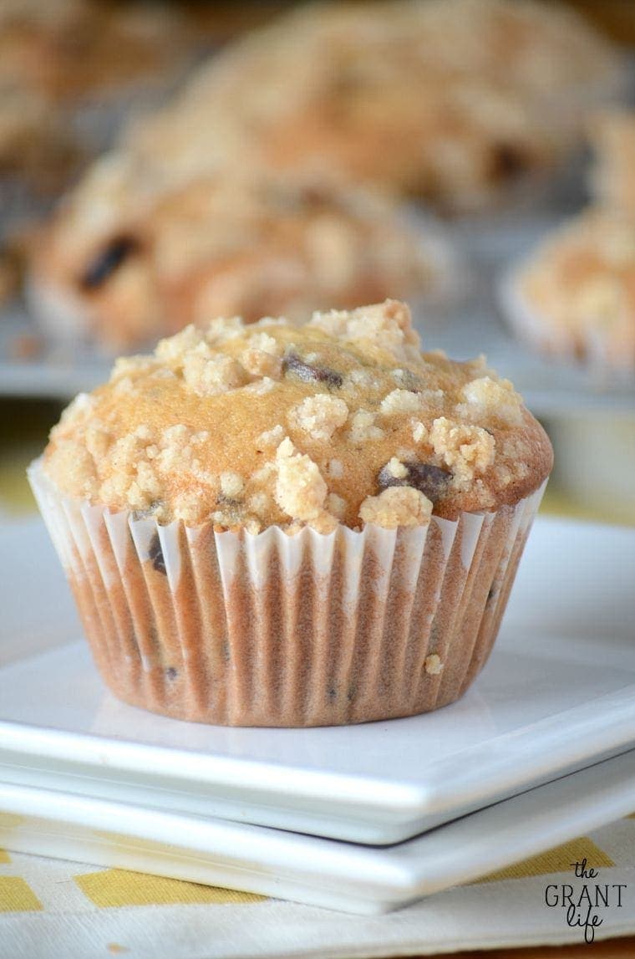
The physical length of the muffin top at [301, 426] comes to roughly 6.8 cm.
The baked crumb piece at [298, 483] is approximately 0.6 cm in width.
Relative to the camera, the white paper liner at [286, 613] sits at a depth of 28.4 cm.
